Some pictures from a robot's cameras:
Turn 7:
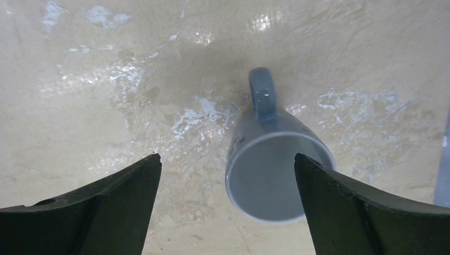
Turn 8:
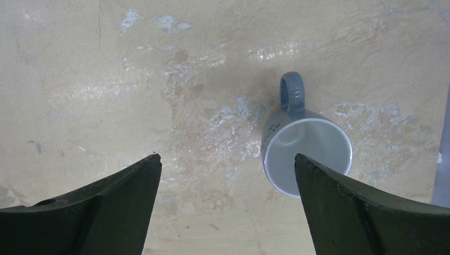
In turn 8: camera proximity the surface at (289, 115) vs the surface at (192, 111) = surface at (289, 115)
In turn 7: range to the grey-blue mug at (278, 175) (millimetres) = 151
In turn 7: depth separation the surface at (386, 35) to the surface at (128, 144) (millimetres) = 38
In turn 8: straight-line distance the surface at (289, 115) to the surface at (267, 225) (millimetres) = 185
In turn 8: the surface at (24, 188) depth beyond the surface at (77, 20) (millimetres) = 65
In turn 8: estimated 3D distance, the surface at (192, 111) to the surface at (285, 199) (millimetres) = 162
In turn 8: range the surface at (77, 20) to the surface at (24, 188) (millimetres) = 227
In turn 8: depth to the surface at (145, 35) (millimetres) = 234
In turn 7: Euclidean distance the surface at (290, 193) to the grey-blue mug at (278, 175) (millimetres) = 15
